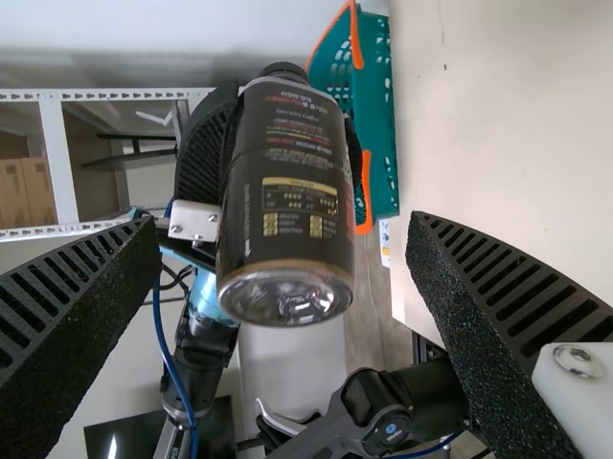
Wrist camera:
What distance separates the surface at [510, 179] from the camera in millimeters? 391mm
What distance separates the surface at [462, 213] from the camera in millimeters? 473mm
What distance separates the surface at [313, 429] from the camera in millimeters? 495mm
What distance separates the surface at [486, 57] from the camera in millimeters? 404mm
What distance separates the surface at [41, 295] from the camera in millimeters? 76mm
